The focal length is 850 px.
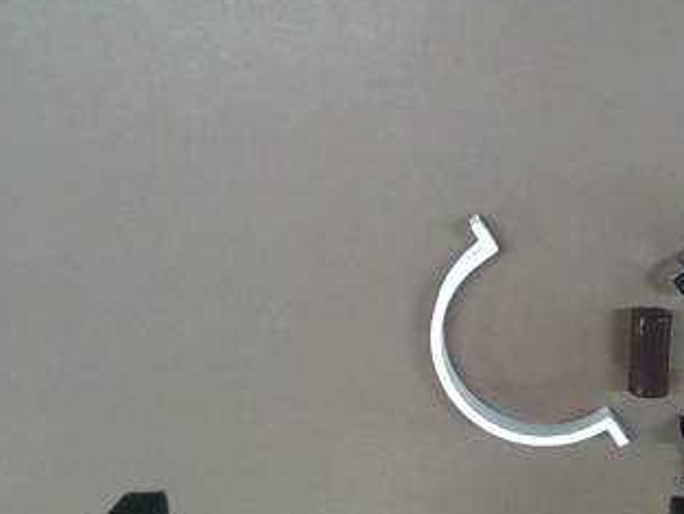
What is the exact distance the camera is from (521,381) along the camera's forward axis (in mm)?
629

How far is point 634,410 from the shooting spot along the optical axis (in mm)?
617

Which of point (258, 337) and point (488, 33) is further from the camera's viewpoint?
point (258, 337)

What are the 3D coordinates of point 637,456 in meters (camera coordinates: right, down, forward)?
(0.224, 0.152, 0.624)

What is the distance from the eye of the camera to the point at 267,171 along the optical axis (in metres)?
0.632

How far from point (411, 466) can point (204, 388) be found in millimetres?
170

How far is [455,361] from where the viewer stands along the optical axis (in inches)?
25.01

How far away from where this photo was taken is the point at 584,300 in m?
0.608

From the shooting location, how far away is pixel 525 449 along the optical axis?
0.639 meters

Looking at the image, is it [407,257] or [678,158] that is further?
[407,257]

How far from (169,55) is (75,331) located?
0.223 metres

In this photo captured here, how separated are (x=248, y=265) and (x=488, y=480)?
24.5 cm

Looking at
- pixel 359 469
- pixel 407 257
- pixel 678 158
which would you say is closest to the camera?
pixel 678 158

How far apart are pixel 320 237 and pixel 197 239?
3.62 inches

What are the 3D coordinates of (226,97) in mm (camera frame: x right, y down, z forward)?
(-81, -115, 626)

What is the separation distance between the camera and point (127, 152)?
648 millimetres

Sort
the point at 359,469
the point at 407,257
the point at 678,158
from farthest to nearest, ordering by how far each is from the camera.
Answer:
the point at 359,469
the point at 407,257
the point at 678,158

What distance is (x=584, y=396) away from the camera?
0.622 metres

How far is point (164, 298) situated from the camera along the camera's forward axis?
66.7 centimetres

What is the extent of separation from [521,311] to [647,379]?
0.340ft

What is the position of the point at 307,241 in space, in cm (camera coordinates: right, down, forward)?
(-2.4, -1.2, 63.7)

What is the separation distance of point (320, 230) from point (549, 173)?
173 mm
